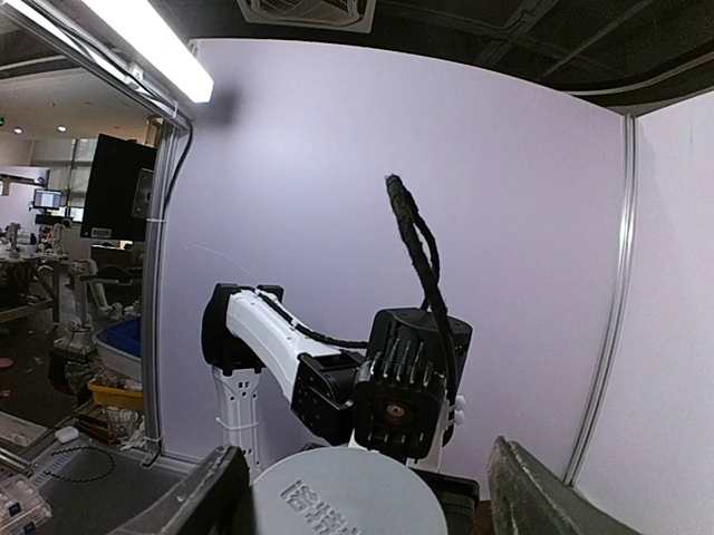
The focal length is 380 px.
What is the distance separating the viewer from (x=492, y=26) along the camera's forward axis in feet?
8.228

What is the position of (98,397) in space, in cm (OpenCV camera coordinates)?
(-70.3, 35.5, 79.7)

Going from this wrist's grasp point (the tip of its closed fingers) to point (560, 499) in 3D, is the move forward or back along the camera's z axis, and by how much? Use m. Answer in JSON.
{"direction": "back", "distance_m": 0.032}

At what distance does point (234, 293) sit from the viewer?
0.453 metres

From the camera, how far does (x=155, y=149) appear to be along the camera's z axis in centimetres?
76.4

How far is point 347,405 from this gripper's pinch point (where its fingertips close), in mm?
193

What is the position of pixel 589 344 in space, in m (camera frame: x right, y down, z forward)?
(0.529, 0.188, 0.760)

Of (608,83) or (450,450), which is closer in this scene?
(450,450)

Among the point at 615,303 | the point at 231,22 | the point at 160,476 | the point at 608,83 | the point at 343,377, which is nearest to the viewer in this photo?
the point at 343,377

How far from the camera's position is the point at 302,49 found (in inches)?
26.61

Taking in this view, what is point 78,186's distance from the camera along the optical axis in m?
3.318

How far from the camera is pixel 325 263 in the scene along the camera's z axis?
2.322ft

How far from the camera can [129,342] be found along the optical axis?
85.6 centimetres

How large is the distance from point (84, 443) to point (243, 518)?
90.1 cm

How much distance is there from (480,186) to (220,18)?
9.529 feet

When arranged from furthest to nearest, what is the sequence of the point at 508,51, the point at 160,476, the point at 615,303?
the point at 508,51 → the point at 615,303 → the point at 160,476

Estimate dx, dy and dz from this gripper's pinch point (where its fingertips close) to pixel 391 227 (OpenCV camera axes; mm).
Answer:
(52, -123, 618)

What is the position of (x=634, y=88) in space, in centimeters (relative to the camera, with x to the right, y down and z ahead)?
(195.5, -126.5, 202.9)

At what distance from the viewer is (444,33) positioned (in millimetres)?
2733

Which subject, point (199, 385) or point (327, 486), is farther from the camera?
point (199, 385)

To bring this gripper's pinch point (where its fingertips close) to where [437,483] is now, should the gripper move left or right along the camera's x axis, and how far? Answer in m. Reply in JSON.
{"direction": "right", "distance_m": 0.037}

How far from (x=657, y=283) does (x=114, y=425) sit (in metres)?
1.293

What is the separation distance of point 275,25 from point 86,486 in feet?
10.169

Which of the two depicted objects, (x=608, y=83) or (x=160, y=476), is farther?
(x=608, y=83)

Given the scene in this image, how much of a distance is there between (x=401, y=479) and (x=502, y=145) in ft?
2.458

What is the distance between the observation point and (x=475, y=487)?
17.0 centimetres

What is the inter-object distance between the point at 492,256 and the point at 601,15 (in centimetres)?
238.6
